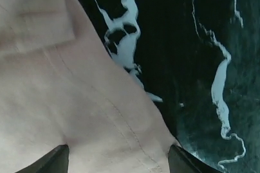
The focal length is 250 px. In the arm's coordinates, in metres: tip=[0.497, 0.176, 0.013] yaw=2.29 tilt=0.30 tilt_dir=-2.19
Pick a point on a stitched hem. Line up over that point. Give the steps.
Stitched hem: at (138, 142)
Going straight down, the gripper lands at: (118, 148)
Offset right in the image ≈ 0.011 m
Offset up in the image ≈ 0.005 m
Image right, in the arm's axes = (cos(yaw), sin(yaw)) = (cos(2.29), sin(2.29)) = (-0.659, 0.752)
Image up, in the arm's axes = (-sin(yaw), cos(yaw)) = (-0.752, -0.659)
Move = offset right × image right + offset up × image up = 0.011 × (-0.659, 0.752) + 0.005 × (-0.752, -0.659) = (-0.011, 0.005) m
Target = tip + move = (0.497, 0.176) + (-0.011, 0.005) = (0.486, 0.181) m
Distance to move = √((-0.011)² + 0.005²) = 0.012 m
Lined up before moving (within 0.02 m)? 0.012 < 0.02, so yes
